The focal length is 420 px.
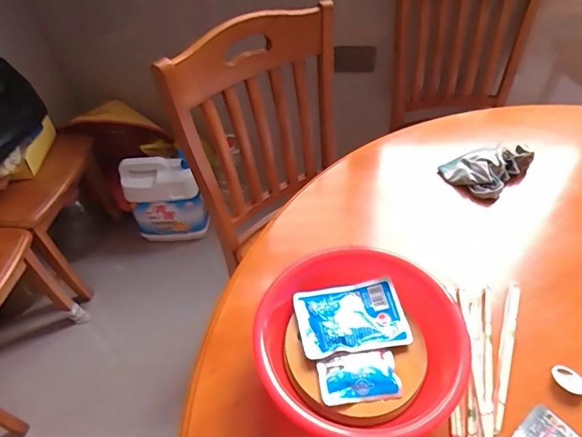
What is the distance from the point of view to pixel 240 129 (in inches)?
37.71

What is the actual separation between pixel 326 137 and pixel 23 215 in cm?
86.9

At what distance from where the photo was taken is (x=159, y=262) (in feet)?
5.424

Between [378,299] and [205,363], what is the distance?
0.763 feet

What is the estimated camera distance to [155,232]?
5.100 feet

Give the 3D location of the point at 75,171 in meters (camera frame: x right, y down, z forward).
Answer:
(-0.658, -0.145, 1.277)

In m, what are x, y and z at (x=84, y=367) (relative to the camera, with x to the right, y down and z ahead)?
(-0.648, 0.466, 1.311)

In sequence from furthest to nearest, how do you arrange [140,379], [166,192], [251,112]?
[166,192], [140,379], [251,112]

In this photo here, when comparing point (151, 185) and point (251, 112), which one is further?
point (151, 185)

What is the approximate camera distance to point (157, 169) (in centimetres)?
145.2

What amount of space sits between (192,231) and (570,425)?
1.355 meters

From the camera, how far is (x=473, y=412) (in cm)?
45.8

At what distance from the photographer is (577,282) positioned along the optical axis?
0.582m

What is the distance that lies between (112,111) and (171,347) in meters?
0.823

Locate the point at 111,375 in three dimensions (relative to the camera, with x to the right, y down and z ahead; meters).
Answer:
(-0.555, 0.483, 1.289)

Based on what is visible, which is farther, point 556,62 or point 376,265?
point 556,62

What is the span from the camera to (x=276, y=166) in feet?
3.504

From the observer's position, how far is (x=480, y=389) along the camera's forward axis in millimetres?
469

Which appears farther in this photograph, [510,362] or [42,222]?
[42,222]

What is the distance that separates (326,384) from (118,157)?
50.58 inches

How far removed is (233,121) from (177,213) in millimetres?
675

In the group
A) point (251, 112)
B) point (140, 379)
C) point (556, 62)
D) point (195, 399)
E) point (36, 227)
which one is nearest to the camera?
point (195, 399)

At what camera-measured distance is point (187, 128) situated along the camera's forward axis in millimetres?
773
